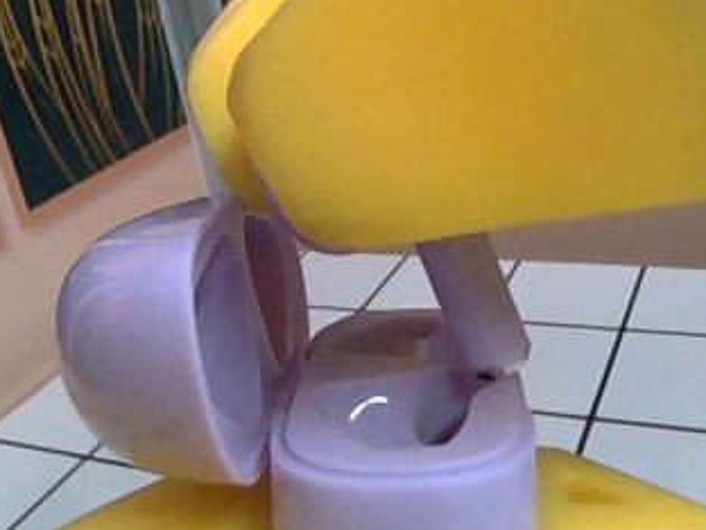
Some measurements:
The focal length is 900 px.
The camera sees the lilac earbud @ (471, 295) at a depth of 7.7 centimeters.
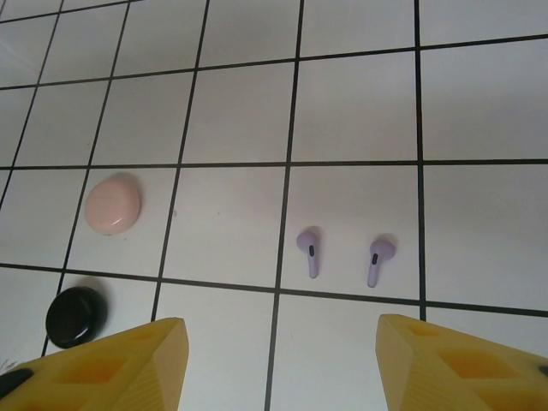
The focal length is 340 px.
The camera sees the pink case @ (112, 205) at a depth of 28.6 centimeters.
